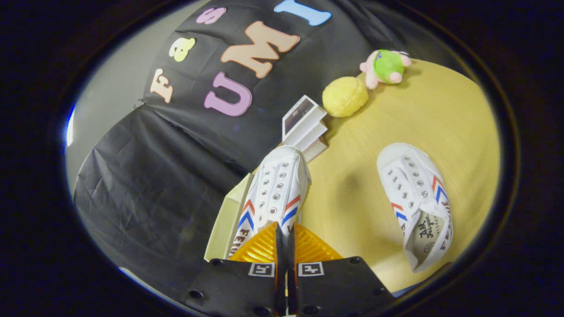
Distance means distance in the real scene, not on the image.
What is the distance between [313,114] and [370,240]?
0.398m

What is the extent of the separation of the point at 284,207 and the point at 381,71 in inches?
18.58

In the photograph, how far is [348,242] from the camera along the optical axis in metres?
0.204

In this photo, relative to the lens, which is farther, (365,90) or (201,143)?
(201,143)

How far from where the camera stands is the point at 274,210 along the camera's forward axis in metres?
0.138

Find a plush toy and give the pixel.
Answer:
(386, 66)

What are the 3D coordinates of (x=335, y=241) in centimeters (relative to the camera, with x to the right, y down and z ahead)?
(10.0, 18.0, 22.6)

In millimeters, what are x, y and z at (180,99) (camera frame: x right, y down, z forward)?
(-826, -561, 912)

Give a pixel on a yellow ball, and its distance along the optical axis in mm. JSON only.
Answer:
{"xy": [344, 97], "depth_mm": 380}

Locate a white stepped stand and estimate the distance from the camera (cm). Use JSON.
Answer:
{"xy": [306, 126], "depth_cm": 44.7}

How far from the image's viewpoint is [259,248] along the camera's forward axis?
0.091 m

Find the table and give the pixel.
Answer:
(446, 123)

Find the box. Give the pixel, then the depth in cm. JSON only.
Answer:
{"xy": [226, 218], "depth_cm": 42.7}

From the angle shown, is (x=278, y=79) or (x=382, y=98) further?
(x=278, y=79)

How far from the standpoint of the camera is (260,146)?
1.115m

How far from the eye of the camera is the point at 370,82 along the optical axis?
13.75 inches

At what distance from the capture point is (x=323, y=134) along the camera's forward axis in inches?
20.93

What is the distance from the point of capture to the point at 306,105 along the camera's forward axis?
1.675 feet

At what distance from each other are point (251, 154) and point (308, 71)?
32.36 inches

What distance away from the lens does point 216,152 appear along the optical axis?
45.72 inches

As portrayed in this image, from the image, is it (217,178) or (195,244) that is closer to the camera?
(195,244)

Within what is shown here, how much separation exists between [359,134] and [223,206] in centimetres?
49.4
